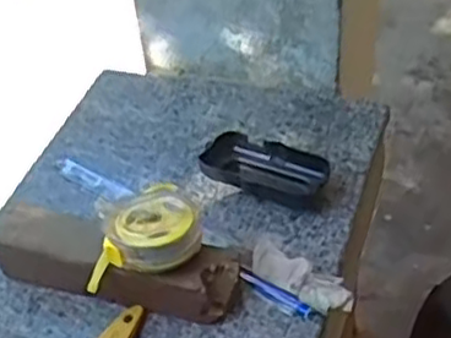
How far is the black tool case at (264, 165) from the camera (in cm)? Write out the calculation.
Opposite edges: (204, 148), (325, 188)
True size ≈ 11.1 cm
Size in pixels = √((325 - 204)² + (188 - 148)²) = 127 px
Focal length ≈ 790 px
Distance from the camera = focal length · true size / size in pixels = 790 · 11.1 / 127 = 69.0 cm
